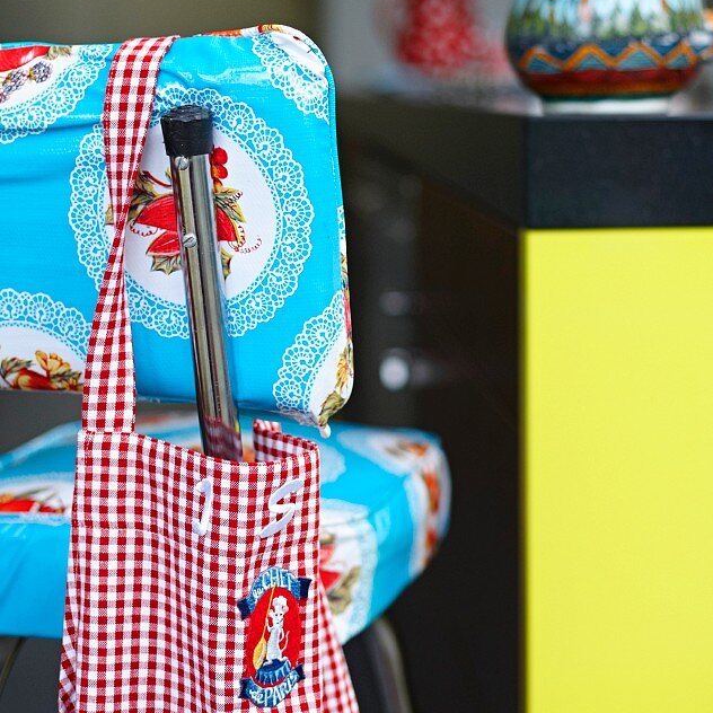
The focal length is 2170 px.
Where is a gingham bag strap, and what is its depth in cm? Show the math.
Pixel: (112, 296)
Edge pixels: (105, 430), (134, 38)
Span in the image = sqrt((134 - 105)**2 + (430 - 38)**2) = 393 px
Real span ~ 24.2 cm
Depth = focal length * real span / span in the image = 2170 * 24.2 / 393 = 133.6 cm
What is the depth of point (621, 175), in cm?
158.5
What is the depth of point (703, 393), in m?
1.617
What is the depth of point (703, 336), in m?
1.611
